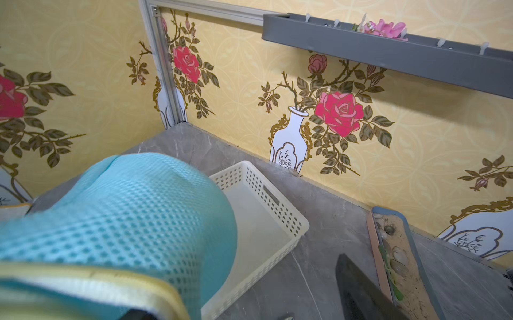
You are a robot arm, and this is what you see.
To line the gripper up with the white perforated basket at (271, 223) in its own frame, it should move 2.3 centimetres to the right and 26.8 centimetres down.
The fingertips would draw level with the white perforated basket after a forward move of 29.9 centimetres.
